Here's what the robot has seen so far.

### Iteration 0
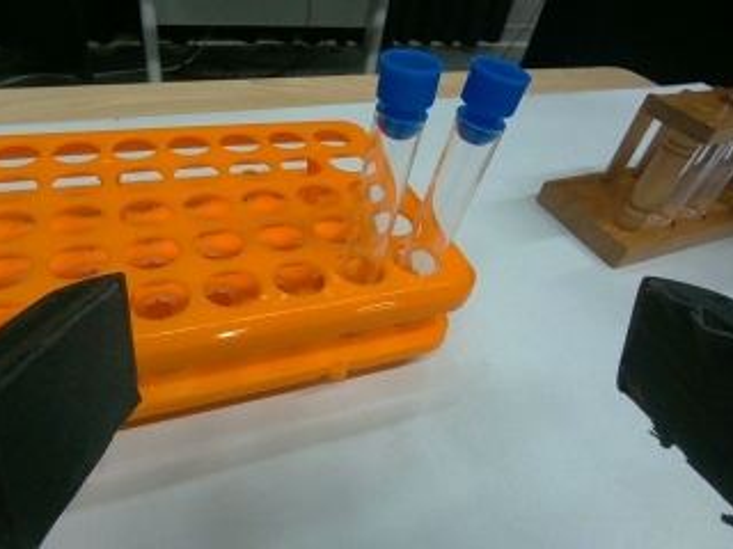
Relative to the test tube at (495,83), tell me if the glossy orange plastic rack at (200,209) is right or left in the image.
Left

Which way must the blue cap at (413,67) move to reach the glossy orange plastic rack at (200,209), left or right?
Left

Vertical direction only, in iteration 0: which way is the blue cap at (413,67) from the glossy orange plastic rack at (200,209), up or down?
Up


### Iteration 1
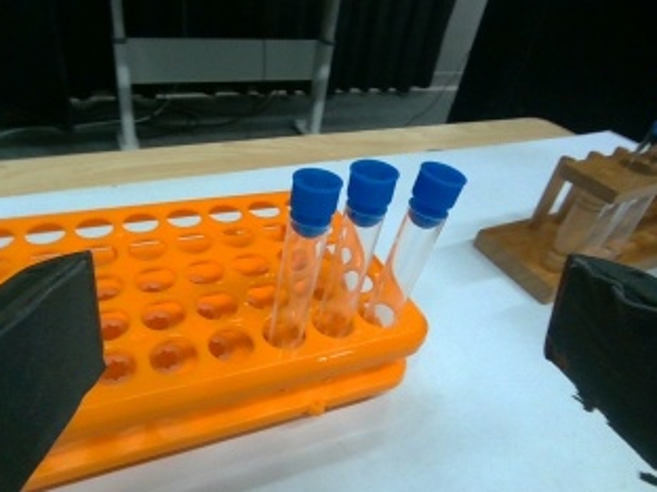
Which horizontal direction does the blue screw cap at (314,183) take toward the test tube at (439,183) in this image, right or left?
Right

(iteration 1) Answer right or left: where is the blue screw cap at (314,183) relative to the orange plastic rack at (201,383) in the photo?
Right

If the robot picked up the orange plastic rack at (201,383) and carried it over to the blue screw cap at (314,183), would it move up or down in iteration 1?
Up

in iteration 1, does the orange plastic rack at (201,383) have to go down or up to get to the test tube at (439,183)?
Up

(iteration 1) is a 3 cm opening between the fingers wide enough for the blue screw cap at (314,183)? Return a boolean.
True

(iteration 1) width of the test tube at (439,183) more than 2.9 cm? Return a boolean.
False

